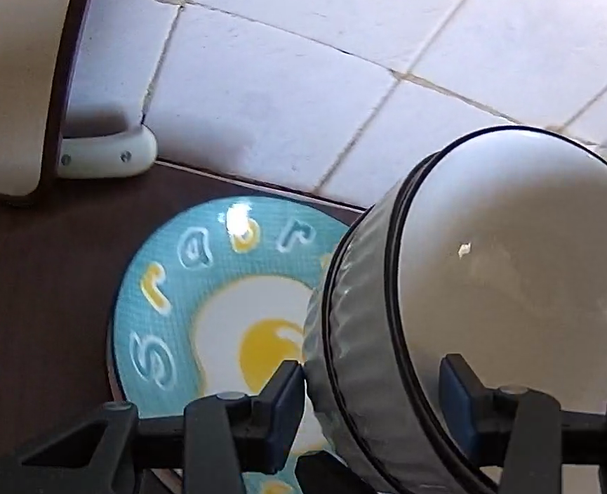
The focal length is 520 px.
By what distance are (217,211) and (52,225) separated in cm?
10.8

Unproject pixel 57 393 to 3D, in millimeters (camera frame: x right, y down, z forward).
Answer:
(-133, 76, 248)

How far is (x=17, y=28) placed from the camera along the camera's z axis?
221 millimetres

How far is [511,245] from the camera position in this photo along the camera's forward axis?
0.583 ft

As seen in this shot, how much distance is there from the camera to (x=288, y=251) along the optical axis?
33.4cm

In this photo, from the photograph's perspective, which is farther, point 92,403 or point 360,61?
point 360,61

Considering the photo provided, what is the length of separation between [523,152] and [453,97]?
0.206 meters

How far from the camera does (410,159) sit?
1.306 feet

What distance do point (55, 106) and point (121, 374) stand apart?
5.88 inches

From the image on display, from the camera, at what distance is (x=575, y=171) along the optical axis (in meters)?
0.163

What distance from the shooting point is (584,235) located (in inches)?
6.72

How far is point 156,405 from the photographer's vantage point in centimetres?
23.8

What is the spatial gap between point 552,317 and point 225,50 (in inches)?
9.69

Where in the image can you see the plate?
(194, 322)

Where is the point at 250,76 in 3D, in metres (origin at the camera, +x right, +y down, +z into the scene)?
(-0.037, -0.111, 0.327)

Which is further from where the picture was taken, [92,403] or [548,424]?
[92,403]

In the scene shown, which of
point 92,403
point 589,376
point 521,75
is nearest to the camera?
point 589,376

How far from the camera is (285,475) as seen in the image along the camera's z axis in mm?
253
